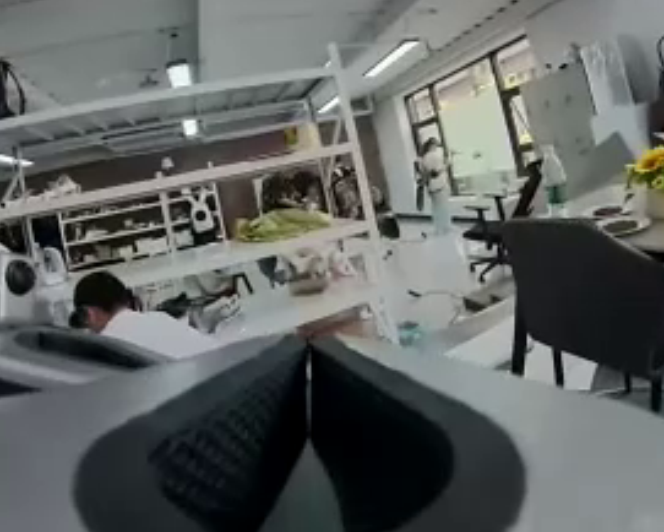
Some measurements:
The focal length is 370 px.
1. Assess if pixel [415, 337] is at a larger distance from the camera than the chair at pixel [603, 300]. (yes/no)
yes
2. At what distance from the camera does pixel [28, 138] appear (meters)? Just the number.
1.73
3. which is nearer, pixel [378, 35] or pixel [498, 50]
pixel [378, 35]
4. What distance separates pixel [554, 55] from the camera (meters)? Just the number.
3.58
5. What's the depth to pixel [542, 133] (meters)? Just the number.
3.81
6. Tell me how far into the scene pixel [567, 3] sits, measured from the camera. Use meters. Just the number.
3.10
